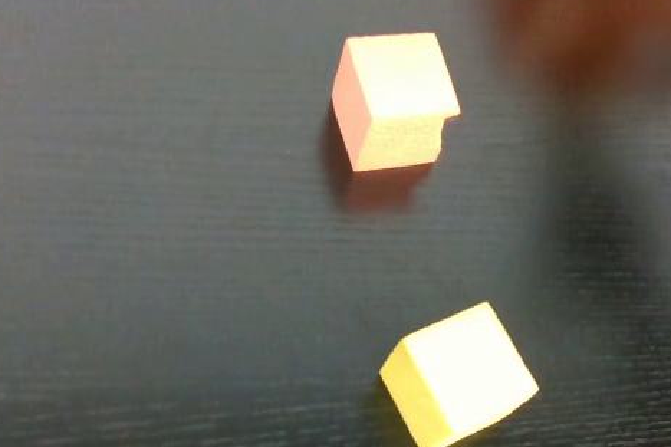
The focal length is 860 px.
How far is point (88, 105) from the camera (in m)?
0.34
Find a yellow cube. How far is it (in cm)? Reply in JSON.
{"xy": [460, 377], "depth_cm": 29.6}
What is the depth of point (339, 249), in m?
0.34
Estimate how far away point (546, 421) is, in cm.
33.9
